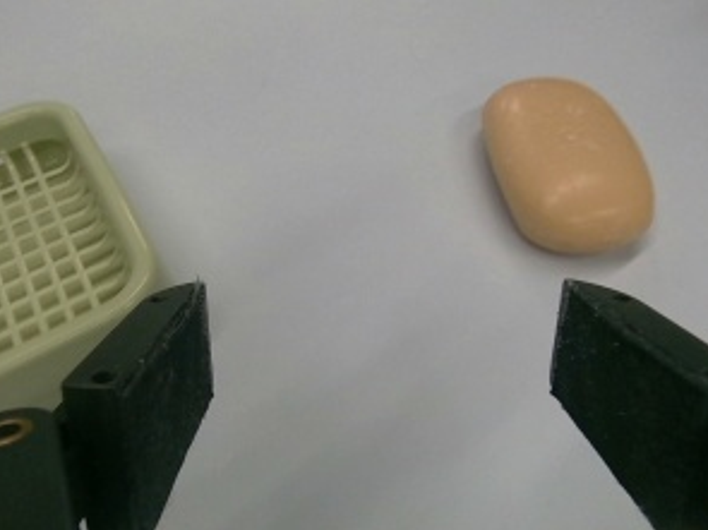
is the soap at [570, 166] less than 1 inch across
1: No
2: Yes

1: No

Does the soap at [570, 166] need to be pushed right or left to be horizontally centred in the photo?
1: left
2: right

1: left

